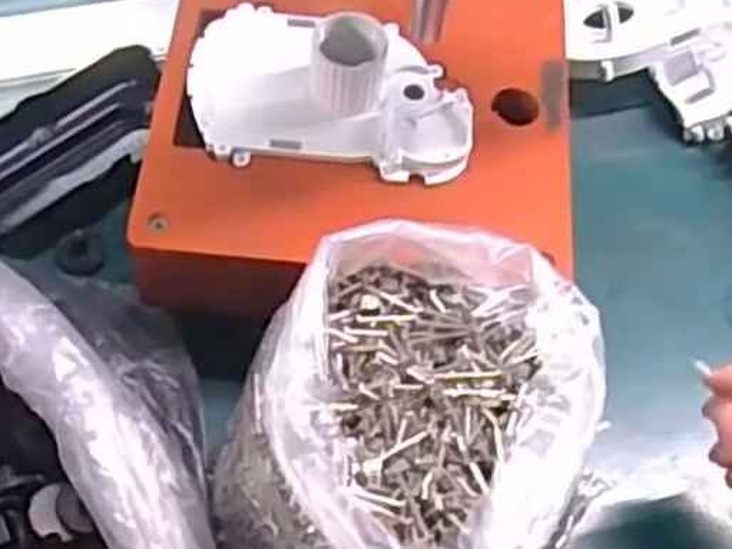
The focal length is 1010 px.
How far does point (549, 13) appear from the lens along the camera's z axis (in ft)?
1.325

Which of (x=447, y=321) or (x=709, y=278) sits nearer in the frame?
(x=447, y=321)

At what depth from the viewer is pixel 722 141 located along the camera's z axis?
46.0cm

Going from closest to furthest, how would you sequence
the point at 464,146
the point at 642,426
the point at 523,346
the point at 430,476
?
the point at 430,476 < the point at 523,346 < the point at 464,146 < the point at 642,426

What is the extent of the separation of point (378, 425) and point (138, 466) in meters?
0.075

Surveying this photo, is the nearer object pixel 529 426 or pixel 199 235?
pixel 529 426

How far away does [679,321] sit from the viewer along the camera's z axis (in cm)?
42.3

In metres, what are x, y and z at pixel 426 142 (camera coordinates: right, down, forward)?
(0.021, -0.047, 0.364)

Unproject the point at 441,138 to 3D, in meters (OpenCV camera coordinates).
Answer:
(0.027, -0.048, 0.365)

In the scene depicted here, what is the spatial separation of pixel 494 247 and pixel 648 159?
16.2 centimetres

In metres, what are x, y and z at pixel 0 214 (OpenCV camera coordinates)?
(-0.152, -0.025, 0.416)

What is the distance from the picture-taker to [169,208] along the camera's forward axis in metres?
0.347

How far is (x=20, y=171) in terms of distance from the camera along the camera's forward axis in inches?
16.54

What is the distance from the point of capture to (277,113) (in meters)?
0.364

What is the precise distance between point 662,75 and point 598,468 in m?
0.192

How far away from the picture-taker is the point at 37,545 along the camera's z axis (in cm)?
32.4

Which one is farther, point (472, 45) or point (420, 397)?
point (472, 45)

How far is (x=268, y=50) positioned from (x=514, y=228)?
4.45 inches

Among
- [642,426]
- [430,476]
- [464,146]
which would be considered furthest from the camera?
[642,426]

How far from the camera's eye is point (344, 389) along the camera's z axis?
30.0 cm

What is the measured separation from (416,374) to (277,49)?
14.2 centimetres

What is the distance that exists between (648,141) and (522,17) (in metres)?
0.099

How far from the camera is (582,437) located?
0.977 ft
